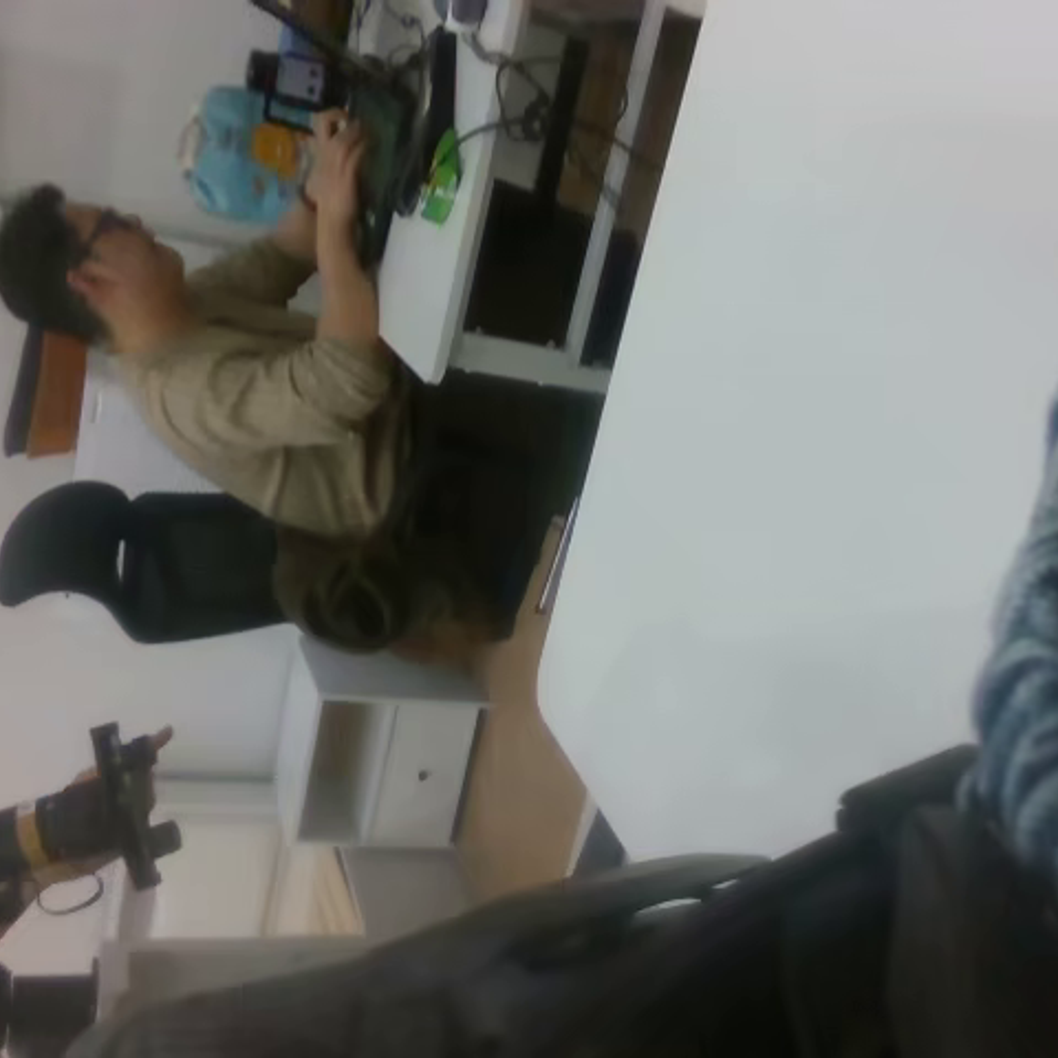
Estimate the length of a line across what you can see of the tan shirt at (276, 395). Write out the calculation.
Actual size ≈ 37.0 cm
Endpoints: (199, 318), (387, 506)
Size in pixels = √((387 − 199)² + (506 − 318)²) = 266 px
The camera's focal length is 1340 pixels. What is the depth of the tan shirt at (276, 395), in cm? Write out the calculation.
Distance from the camera = focal length × actual size ÷ size in pixels = 1340 × 37.0 ÷ 266 = 186.4 cm
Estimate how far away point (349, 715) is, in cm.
278.3
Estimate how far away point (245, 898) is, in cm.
309.9
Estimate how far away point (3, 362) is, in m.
2.550
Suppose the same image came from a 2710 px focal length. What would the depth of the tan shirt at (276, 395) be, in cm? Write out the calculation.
Distance from the camera = focal length × actual size ÷ size in pixels = 2710 × 37.0 ÷ 266 = 377.0 cm
